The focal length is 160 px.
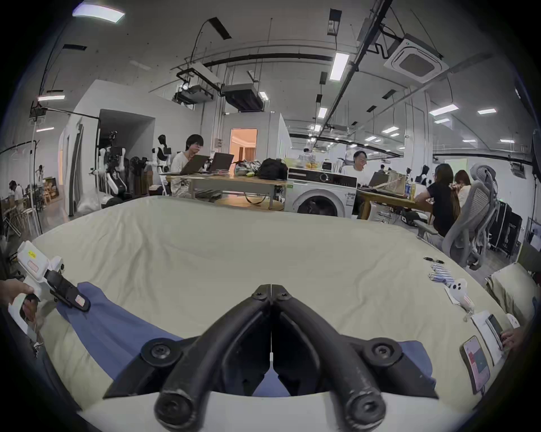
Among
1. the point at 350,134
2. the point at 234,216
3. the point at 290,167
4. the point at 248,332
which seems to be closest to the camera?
the point at 248,332

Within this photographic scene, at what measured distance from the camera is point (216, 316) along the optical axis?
0.236 metres

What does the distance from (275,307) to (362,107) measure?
978.4 cm

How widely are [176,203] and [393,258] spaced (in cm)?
119.3

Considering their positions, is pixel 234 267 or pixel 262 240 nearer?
pixel 234 267

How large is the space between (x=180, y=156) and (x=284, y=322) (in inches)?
81.45

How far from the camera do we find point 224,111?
18.243 feet

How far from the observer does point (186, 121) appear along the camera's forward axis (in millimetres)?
4616

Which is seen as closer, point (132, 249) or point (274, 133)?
point (132, 249)

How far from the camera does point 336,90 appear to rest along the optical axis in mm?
5602

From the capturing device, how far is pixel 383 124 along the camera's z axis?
18.958ft

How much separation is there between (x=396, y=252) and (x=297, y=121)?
8.302 meters

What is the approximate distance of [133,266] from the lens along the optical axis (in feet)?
0.996

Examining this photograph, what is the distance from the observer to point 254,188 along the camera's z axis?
126.1cm

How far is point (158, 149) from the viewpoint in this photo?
2.802m

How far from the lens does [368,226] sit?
33.25 inches

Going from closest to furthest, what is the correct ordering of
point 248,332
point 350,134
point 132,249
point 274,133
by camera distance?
point 248,332 < point 132,249 < point 274,133 < point 350,134

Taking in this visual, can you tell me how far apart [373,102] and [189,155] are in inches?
348.82

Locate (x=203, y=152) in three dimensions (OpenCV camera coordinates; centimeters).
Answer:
(-257.7, -243.8, 548.5)

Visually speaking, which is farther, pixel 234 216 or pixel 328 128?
pixel 328 128

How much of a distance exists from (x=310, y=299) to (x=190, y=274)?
0.277 meters

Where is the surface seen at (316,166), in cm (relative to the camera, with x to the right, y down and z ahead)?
(42.4, -45.4, 137.6)

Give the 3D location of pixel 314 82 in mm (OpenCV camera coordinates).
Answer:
(2026, -6073, 5439)
